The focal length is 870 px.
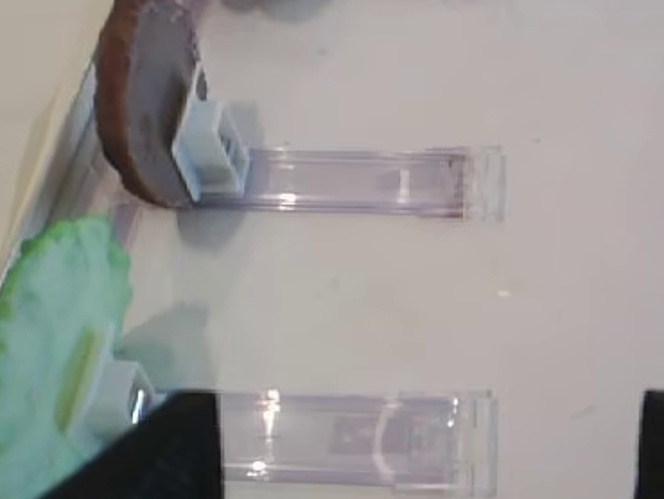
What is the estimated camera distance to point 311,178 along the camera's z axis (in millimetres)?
413

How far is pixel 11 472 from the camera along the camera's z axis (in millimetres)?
270

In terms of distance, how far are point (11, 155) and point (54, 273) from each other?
0.177m

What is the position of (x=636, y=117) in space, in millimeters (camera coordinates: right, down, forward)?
(146, -64, 409)

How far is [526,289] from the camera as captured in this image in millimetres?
363

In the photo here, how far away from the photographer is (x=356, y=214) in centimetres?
39.7

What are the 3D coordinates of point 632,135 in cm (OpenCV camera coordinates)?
(14.2, -5.4, 40.4)

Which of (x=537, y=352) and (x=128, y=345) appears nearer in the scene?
(x=537, y=352)

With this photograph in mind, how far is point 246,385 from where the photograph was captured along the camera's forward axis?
35.5cm

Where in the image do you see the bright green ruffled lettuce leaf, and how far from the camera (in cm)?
(40, 358), 28.0 cm

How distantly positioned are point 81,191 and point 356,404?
17.3 centimetres

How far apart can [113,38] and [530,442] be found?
216 millimetres

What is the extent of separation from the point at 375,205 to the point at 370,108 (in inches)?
2.40

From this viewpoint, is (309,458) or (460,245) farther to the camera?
(460,245)

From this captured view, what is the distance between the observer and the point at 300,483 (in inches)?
12.90

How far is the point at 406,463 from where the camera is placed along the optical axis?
1.070ft

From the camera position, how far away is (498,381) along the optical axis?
341 millimetres

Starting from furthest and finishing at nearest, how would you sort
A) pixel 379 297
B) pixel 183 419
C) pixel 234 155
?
1. pixel 234 155
2. pixel 379 297
3. pixel 183 419
